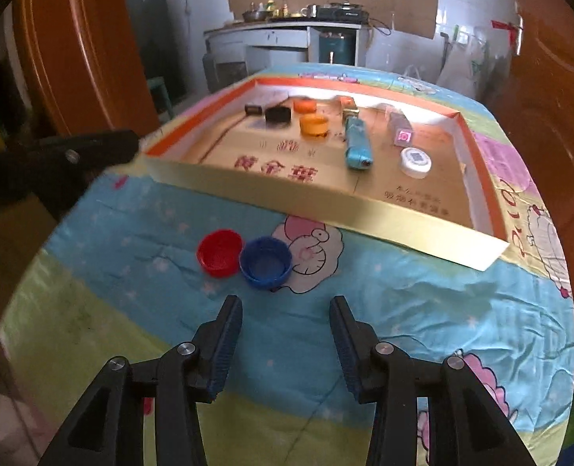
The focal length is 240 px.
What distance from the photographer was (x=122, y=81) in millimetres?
218

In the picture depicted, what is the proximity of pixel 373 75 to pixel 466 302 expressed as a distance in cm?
49.5

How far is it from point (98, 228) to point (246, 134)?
17.8 centimetres

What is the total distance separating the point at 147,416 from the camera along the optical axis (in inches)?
3.51

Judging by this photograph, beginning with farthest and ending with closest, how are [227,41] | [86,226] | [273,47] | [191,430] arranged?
[273,47] → [227,41] → [86,226] → [191,430]

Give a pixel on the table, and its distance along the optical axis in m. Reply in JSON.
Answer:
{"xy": [430, 324], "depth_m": 0.113}

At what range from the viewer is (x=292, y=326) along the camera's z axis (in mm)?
122

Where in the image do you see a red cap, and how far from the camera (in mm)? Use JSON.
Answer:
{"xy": [219, 251], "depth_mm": 150}

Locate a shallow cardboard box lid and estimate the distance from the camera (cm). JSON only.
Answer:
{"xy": [253, 188], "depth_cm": 16.6}

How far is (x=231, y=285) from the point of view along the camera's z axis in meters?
0.141

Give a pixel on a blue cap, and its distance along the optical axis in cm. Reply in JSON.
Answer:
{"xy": [265, 261], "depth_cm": 14.3}

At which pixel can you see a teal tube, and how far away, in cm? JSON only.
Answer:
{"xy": [357, 145], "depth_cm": 19.4}

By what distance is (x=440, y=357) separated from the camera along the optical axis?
0.101 meters

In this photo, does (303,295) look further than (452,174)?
No

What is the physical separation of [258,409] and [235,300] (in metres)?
0.057

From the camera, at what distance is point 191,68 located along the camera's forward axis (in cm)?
215.6

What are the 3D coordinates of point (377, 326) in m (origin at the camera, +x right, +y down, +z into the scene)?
(0.049, 0.050, 0.118)

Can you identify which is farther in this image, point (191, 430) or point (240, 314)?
point (240, 314)

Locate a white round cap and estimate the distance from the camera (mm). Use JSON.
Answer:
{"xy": [415, 162], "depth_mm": 181}

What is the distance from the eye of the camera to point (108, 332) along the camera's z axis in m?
0.121

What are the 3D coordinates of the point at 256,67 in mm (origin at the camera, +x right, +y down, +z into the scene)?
(-250, -1340, 1630)

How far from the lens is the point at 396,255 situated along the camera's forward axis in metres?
0.143

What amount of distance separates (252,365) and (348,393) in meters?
0.050
